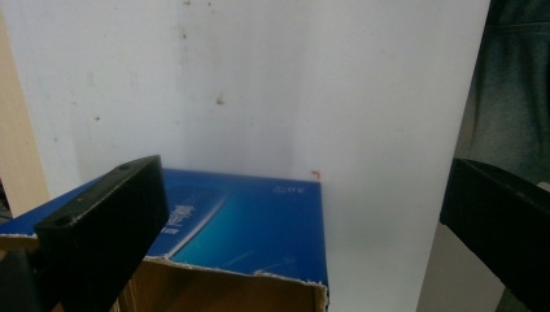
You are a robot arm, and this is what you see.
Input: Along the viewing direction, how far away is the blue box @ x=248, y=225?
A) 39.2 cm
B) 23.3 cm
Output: B
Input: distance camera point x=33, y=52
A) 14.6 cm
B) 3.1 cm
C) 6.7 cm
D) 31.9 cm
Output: D
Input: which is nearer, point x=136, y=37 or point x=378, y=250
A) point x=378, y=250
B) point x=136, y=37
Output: B
